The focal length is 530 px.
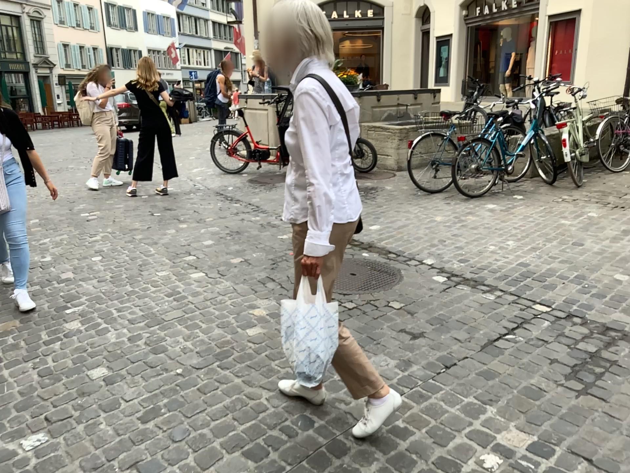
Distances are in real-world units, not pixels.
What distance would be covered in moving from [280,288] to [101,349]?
1236mm

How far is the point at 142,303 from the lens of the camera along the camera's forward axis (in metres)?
3.41

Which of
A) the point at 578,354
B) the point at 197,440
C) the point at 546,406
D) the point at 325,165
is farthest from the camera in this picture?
the point at 578,354

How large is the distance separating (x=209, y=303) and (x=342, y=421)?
149 centimetres

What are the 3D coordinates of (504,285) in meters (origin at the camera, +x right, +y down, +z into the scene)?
(1.33, 0.33, 3.58)

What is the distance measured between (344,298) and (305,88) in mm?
1907

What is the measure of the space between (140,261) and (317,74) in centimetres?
295

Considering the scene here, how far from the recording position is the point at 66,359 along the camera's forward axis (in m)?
2.78

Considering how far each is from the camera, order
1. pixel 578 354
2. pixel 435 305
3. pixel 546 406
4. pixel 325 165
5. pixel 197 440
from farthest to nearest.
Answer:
pixel 435 305 → pixel 578 354 → pixel 546 406 → pixel 197 440 → pixel 325 165

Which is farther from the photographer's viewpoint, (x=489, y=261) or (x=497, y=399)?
(x=489, y=261)

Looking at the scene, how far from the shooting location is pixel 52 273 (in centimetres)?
406

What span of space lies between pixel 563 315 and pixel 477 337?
66 centimetres

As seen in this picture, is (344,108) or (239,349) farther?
(239,349)

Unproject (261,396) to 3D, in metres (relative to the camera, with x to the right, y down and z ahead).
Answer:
(-0.22, 0.72, 2.36)

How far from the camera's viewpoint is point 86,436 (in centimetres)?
217

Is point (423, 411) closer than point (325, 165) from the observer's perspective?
No

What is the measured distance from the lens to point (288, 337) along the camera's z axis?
5.88 feet

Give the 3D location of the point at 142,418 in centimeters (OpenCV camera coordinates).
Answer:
(-71, 78, 225)

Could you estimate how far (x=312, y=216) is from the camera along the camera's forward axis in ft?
5.88

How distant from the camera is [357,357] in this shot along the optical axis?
1953mm

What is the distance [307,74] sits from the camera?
174 centimetres

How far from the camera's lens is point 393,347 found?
277 centimetres

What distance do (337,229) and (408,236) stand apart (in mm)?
2885
